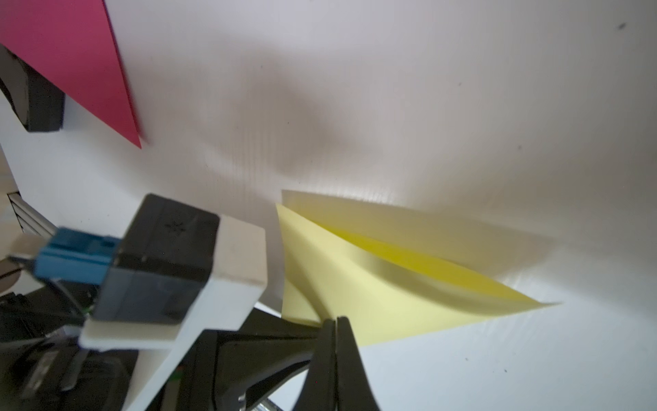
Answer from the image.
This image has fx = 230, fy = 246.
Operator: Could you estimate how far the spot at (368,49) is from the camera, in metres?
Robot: about 0.102 m
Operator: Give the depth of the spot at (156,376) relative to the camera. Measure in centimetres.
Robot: about 9.4 cm
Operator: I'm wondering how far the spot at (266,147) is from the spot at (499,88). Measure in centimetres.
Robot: about 11.9 cm
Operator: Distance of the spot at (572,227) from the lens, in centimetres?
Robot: about 9.3 cm
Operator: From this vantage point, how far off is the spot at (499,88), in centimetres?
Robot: about 8.9 cm
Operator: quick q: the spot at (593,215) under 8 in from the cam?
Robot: yep
